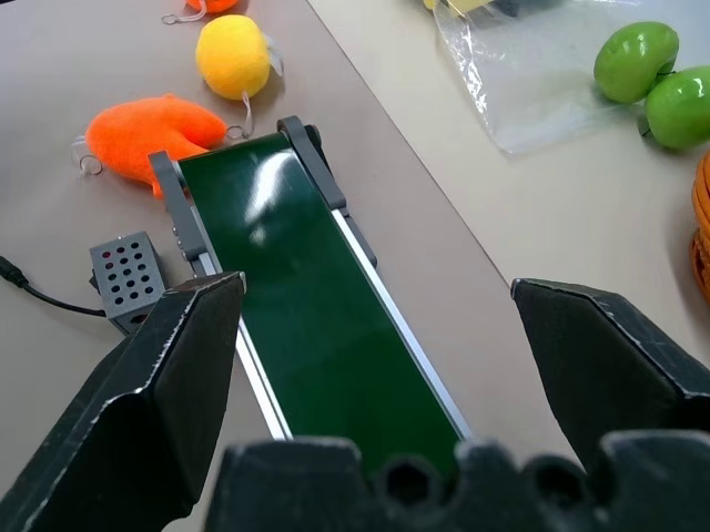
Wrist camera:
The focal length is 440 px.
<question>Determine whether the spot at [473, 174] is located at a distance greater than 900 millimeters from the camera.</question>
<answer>Nope</answer>
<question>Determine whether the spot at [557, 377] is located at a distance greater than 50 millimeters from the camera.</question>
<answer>Yep</answer>
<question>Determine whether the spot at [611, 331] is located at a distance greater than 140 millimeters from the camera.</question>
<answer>Nope</answer>
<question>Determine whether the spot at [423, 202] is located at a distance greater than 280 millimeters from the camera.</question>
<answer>Yep</answer>
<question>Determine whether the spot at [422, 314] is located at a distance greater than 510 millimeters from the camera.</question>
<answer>Nope</answer>
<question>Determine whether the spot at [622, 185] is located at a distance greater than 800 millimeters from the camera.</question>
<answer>Nope</answer>
